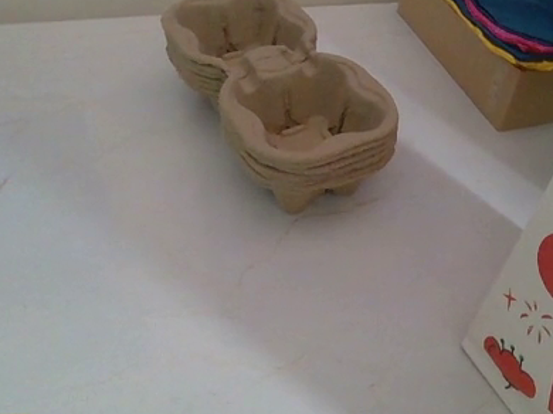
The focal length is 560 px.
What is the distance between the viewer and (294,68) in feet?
1.290

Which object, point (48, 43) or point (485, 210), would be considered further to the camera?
point (48, 43)

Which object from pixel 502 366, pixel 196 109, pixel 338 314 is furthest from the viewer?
pixel 196 109

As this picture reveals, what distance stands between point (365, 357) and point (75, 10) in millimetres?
472

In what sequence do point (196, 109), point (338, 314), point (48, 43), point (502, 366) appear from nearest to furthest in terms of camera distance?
point (502, 366), point (338, 314), point (196, 109), point (48, 43)

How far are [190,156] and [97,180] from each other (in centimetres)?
6.9

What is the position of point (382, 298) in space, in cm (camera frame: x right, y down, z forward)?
(6.5, 5.6, 33.9)

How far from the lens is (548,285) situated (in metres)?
0.231

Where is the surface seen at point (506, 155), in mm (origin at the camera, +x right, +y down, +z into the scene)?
(182, -41, 432)

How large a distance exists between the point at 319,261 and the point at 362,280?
0.030 metres

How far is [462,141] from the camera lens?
442mm

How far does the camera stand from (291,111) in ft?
1.313

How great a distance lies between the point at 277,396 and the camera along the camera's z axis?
0.296 metres

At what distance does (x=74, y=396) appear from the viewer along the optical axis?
0.975 feet

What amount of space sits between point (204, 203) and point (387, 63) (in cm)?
23.8

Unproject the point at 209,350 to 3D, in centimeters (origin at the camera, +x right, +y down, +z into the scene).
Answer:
(-3.8, 8.2, 31.5)

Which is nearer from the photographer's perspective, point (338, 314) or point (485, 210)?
point (338, 314)

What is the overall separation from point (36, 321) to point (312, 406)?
6.61 inches

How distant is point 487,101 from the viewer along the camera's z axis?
0.456m

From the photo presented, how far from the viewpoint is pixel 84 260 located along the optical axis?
0.361m

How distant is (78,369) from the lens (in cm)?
30.8

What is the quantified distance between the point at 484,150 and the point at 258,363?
0.826 ft

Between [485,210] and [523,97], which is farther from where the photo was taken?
[523,97]
